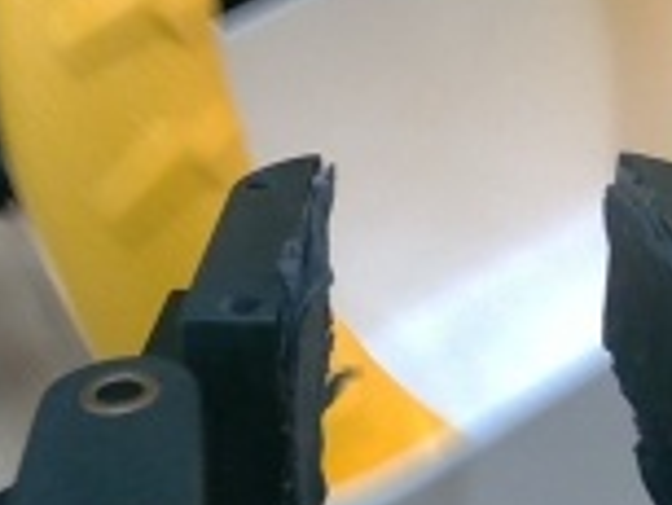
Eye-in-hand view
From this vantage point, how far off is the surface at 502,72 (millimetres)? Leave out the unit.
394
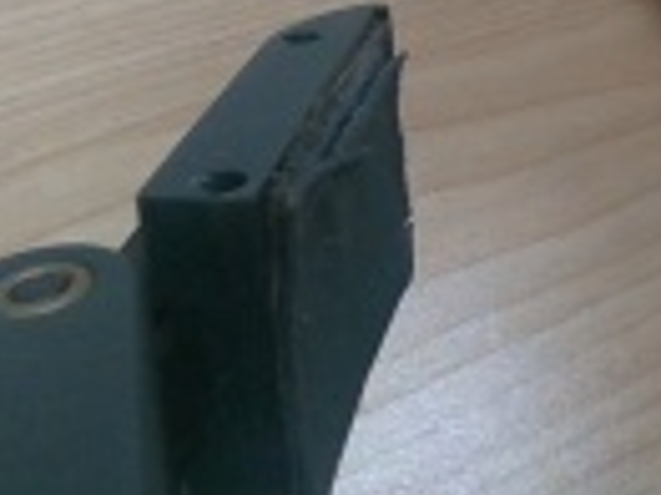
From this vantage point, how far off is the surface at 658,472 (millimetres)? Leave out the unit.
167
